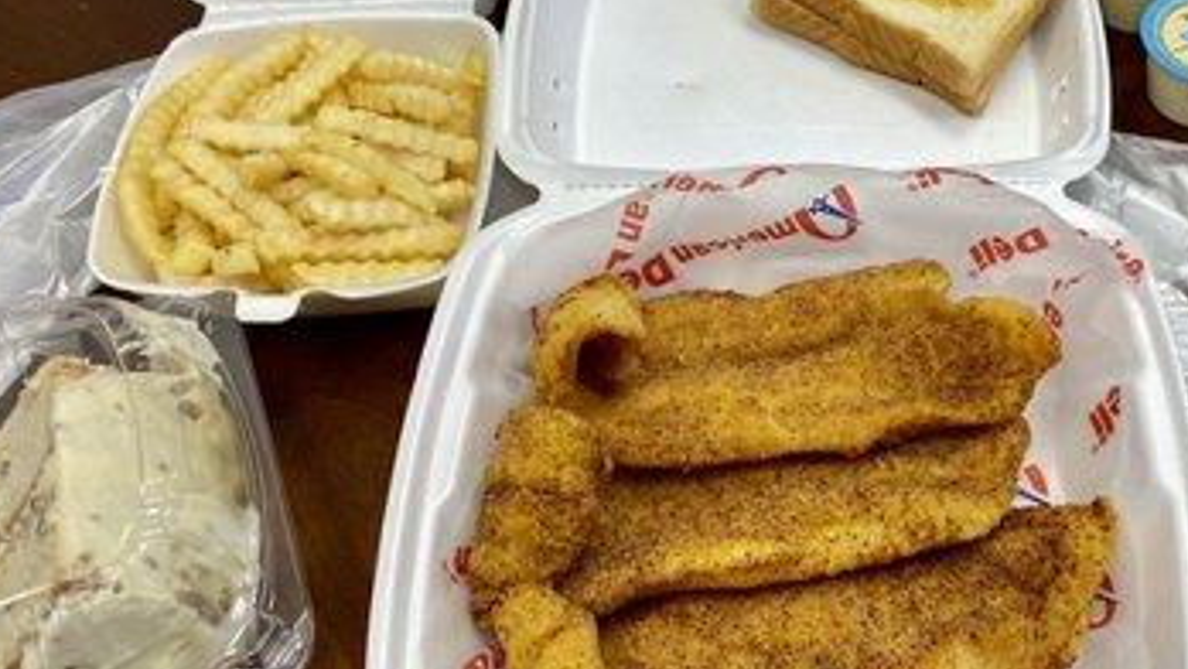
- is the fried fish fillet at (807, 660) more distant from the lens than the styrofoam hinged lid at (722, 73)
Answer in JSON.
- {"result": false}
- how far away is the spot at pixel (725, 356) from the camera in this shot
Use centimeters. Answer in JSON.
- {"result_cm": 55.2}
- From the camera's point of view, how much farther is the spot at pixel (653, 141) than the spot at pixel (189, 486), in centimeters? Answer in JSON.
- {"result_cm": 15.5}
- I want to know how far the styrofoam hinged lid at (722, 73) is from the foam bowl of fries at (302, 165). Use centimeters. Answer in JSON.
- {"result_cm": 16.3}
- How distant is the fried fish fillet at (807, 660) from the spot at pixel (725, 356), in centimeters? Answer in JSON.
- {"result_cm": 10.5}
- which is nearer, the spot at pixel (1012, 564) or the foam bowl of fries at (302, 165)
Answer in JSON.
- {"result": "spot at pixel (1012, 564)"}
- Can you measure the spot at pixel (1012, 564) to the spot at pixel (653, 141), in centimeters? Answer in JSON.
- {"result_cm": 22.7}
